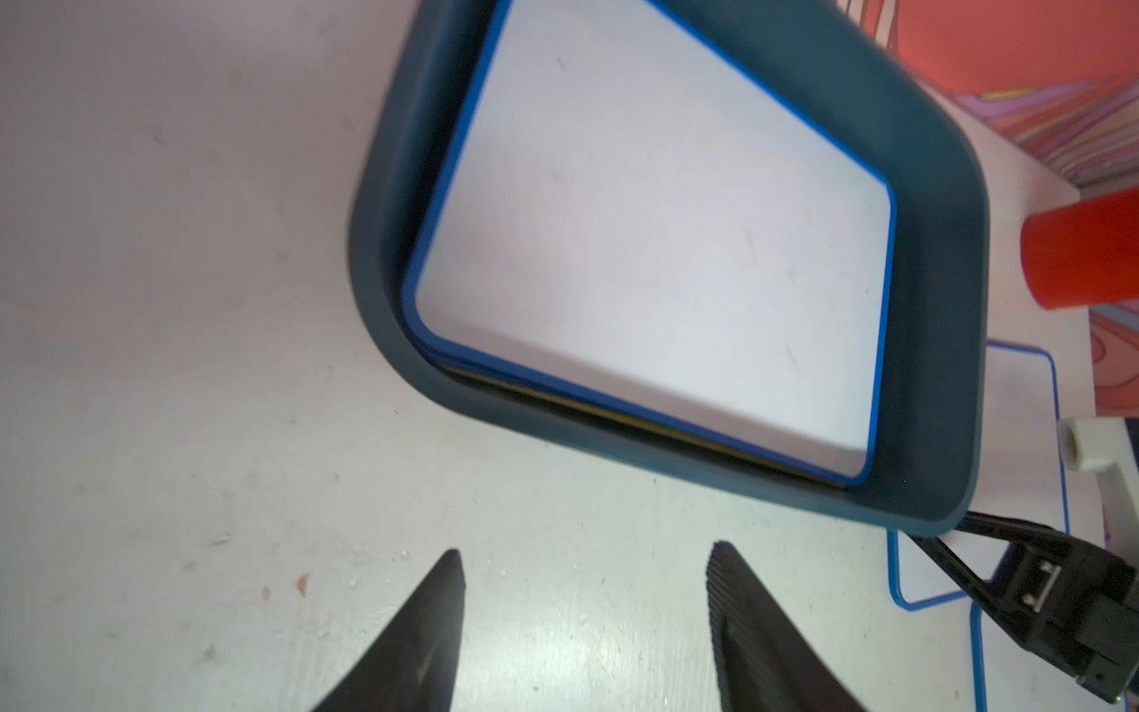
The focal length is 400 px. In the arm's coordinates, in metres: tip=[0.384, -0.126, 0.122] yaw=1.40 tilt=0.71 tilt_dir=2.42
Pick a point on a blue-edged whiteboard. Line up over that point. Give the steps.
Blue-edged whiteboard: at (650, 265)
Spot straight below the gripper: (477, 489)
Error right in the image ≈ 0.082 m
Error up in the image ≈ 0.106 m
Image right, in the arm's axes = (cos(yaw), sin(yaw)) = (cos(1.40), sin(1.40)) = (0.170, 0.985)
Image up, in the arm's axes = (-sin(yaw), cos(yaw)) = (-0.985, 0.170)
Move = error right · image right + error up · image up = 0.082 · (0.170, 0.985) + 0.106 · (-0.985, 0.170) = (-0.090, 0.099) m
Target = tip + move = (0.384, -0.126) + (-0.090, 0.099) = (0.294, -0.027) m
Distance to move = √((-0.090)² + 0.099²) = 0.134 m
Already lined up (within 0.02 m)? 0.134 ≥ 0.02, so no
